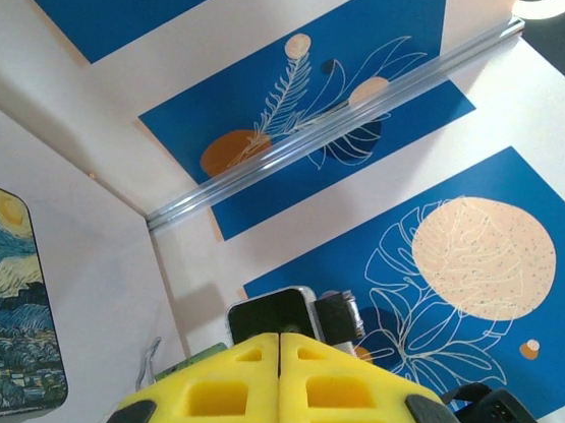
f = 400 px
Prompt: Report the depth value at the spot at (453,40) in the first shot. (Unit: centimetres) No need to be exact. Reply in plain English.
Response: Along the camera's viewing axis, the spot at (453,40) in the first shot is 88 cm out.

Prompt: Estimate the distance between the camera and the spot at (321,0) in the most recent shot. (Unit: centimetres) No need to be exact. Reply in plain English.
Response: From where the picture was taken, the spot at (321,0) in the most recent shot is about 66 cm away.

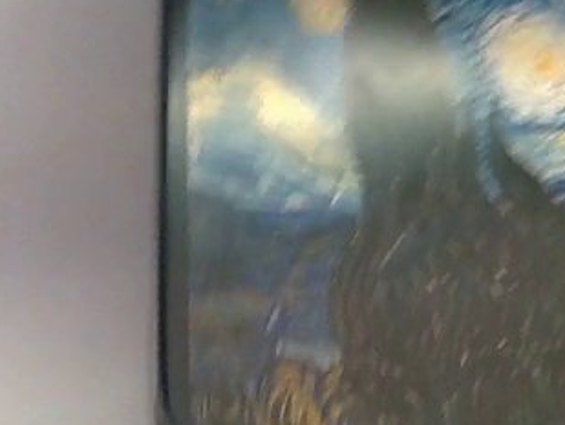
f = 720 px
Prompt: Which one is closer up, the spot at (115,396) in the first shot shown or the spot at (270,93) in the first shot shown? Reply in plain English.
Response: Looking at the spot at (115,396) in the first shot shown and the spot at (270,93) in the first shot shown, what sits nearer the lens is the spot at (115,396) in the first shot shown.

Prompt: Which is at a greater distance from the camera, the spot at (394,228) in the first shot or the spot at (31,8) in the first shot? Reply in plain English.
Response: Comparing the spot at (31,8) in the first shot and the spot at (394,228) in the first shot, the more distant object is the spot at (394,228) in the first shot.

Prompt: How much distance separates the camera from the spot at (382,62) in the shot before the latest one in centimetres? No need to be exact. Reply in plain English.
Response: The camera sees the spot at (382,62) in the shot before the latest one at a depth of 84 cm.

